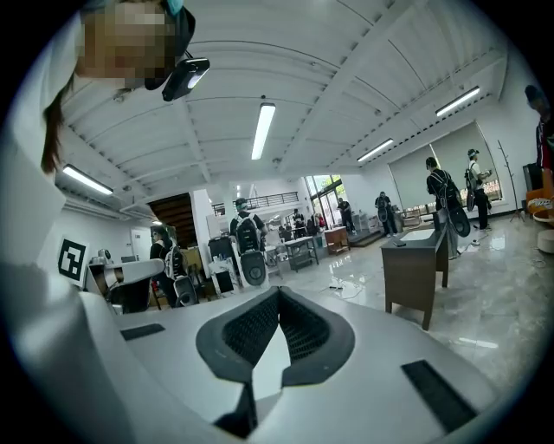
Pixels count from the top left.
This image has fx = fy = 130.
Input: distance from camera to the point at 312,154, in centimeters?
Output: Its depth is about 331.5 centimeters.
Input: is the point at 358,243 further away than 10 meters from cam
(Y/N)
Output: N.
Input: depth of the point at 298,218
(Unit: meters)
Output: 4.507 meters.
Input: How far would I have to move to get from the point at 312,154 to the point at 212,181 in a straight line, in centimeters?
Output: 273.7 centimeters or so.
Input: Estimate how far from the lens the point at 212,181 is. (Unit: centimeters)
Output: The depth is 300.7 centimeters.
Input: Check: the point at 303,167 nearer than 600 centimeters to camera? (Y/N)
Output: Y.
